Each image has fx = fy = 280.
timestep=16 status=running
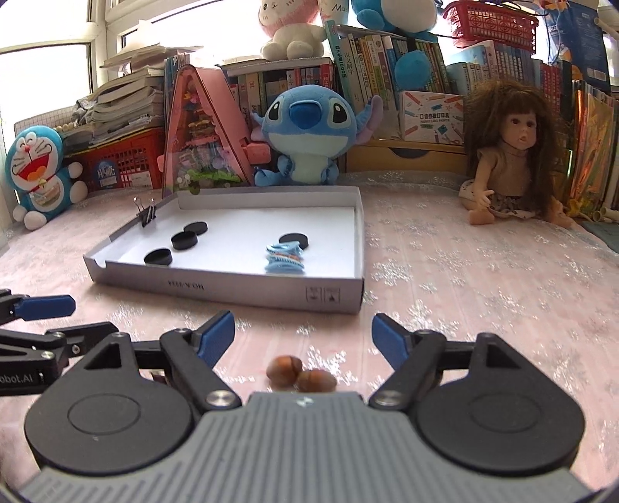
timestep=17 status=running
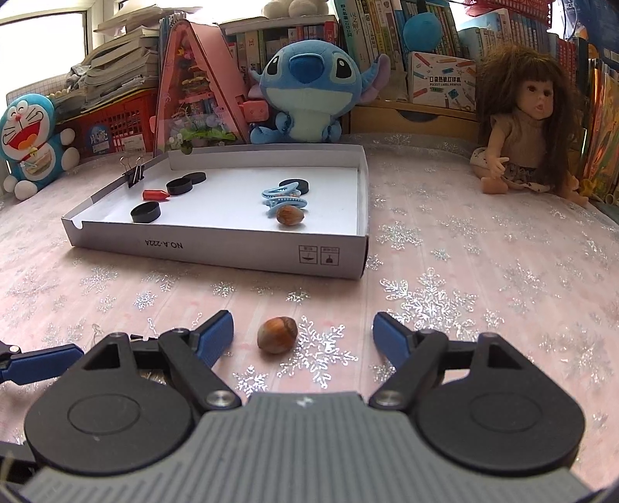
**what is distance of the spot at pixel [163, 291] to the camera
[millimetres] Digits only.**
189

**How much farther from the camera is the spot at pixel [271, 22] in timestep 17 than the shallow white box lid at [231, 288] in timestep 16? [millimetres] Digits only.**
169

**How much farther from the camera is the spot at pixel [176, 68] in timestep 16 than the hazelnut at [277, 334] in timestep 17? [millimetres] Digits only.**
313

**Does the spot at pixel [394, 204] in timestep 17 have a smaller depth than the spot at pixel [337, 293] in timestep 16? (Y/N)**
N.

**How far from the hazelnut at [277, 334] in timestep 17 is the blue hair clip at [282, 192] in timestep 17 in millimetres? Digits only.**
177

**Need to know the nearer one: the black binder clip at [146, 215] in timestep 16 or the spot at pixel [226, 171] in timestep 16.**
black binder clip at [146, 215] in timestep 16

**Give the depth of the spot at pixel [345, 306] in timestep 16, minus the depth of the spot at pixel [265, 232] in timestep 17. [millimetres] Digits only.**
39

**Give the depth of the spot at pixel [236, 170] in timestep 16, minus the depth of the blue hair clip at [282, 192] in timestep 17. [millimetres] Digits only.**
155

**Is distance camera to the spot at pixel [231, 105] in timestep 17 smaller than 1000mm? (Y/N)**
Y.

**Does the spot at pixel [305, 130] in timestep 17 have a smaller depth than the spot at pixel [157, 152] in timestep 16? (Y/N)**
Y.

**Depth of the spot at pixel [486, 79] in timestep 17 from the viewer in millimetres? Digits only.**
305

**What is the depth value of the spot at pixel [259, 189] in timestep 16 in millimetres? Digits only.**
430

